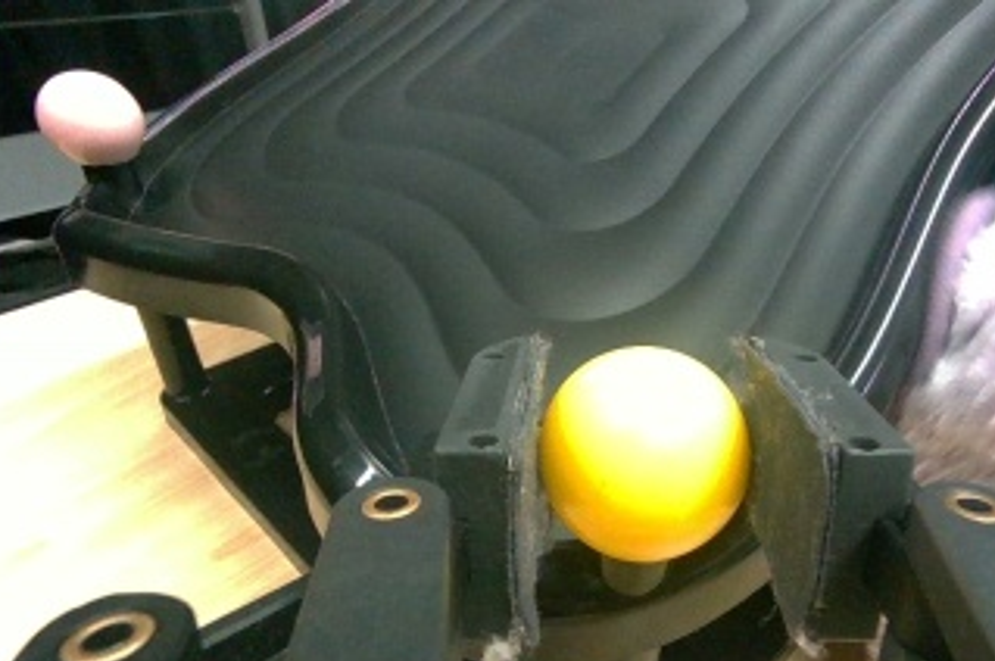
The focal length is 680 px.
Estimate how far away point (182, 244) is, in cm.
18.8
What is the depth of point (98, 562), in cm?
23.9
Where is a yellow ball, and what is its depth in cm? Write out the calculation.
Pixel: (640, 441)
Edge pixels: (645, 347), (645, 559)
Size in pixels = 559 - 347 = 212 px
True size ≈ 2.7 cm
Distance from the camera = focal length × true size / size in pixels = 680 × 2.7 / 212 = 8.7 cm
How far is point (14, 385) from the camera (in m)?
0.322
